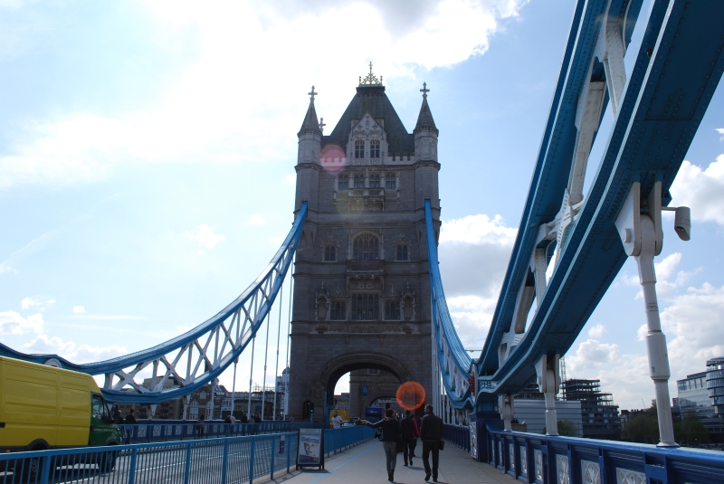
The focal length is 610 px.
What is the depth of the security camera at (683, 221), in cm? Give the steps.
Opposite edges: (683, 206), (682, 240)
Actual size ≈ 34.1 cm
Size in pixels = √((683 - 682)² + (240 - 206)²) = 34 px
Depth = focal length × actual size / size in pixels = 610 × 34.1 / 34 = 611.8 cm
